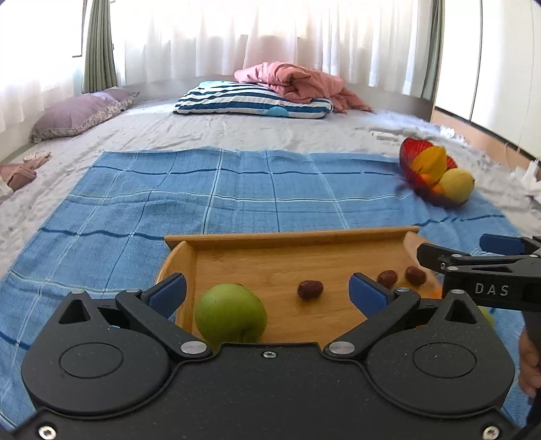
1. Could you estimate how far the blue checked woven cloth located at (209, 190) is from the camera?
0.438 m.
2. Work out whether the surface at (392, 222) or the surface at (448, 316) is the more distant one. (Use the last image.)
The surface at (392, 222).
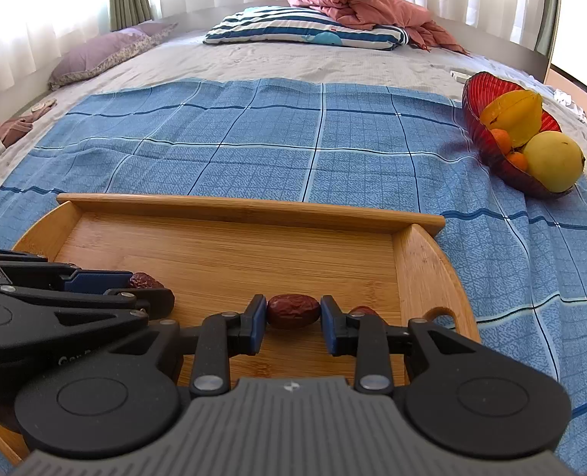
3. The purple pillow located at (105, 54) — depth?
0.817 m.
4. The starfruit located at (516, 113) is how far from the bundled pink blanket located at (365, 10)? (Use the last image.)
0.715 m.
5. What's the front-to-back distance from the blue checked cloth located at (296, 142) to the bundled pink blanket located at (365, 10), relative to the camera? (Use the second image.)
0.370 m.
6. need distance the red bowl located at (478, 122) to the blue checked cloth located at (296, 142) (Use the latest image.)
0.232 m.
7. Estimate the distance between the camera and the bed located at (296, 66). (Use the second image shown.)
0.563 m.
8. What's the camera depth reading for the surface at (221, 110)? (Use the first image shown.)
1.010 m.
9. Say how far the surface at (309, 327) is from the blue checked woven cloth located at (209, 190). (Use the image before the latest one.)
0.295 m.
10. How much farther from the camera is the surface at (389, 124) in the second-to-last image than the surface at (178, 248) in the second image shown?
0.908 m.
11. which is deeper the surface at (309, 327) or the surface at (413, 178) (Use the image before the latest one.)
The surface at (413, 178).
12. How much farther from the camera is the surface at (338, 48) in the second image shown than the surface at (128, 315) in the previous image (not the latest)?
0.639 m.
